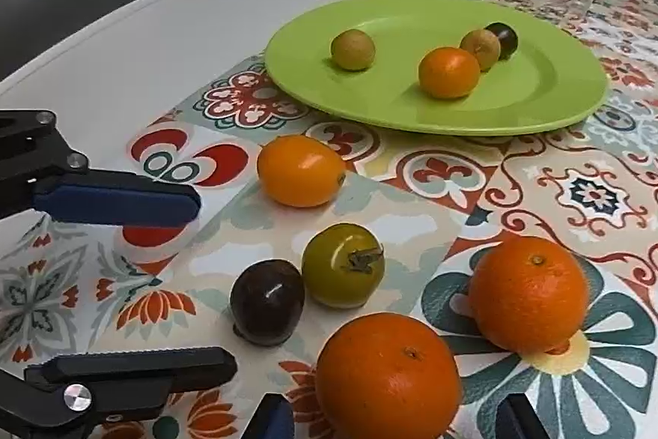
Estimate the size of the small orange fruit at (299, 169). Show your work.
Real size ≈ 2.9 cm
Opposite edges: (288, 205), (310, 138)
Apparent size = √((310 − 288)² + (205 − 138)²) = 71 px
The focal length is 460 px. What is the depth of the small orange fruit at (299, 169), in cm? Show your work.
Depth = focal length × real size / apparent size = 460 × 2.9 / 71 = 18.8 cm
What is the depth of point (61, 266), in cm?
17.2
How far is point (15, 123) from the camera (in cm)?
11.3
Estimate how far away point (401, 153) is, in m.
0.221
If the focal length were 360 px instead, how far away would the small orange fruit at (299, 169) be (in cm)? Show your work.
Depth = focal length × real size / apparent size = 360 × 2.9 / 71 = 14.7 cm
